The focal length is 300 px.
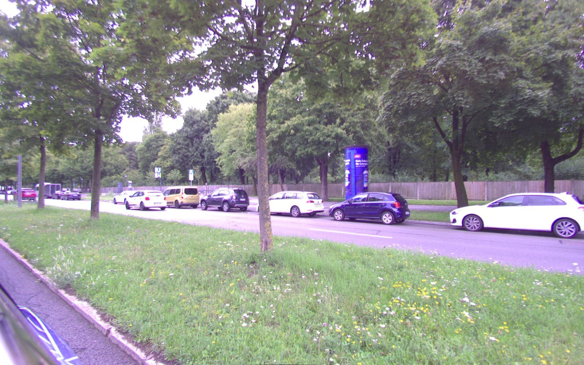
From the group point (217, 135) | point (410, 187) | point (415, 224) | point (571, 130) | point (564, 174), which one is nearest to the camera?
point (415, 224)

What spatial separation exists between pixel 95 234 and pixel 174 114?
218 inches

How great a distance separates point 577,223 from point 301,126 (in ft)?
51.4

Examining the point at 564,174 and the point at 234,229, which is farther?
the point at 564,174

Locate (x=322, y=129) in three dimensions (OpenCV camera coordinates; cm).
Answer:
(254, -369, 2197)

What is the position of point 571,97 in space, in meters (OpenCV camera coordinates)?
(11.13, -3.20, 11.87)

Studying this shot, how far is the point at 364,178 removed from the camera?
59.1 feet

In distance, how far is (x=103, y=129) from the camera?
31.3 feet

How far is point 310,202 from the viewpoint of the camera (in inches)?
657

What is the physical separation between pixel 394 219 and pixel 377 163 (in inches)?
1013

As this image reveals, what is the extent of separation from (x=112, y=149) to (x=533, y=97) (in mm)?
14406

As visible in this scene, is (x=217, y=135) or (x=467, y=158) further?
(x=217, y=135)

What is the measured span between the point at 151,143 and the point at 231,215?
224 ft

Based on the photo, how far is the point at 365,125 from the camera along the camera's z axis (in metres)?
23.7

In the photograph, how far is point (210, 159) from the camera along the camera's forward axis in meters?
58.4

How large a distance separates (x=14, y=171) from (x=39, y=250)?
2260cm

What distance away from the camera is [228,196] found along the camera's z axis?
2091 cm

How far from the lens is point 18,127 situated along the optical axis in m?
14.2

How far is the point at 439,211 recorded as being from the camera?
17.3 m

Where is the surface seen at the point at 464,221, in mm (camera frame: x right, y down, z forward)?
(6857, 1515, 11750)

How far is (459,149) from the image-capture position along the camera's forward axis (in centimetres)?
1499

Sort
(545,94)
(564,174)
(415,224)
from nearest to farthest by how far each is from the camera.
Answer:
1. (545,94)
2. (415,224)
3. (564,174)

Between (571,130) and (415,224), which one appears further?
(571,130)
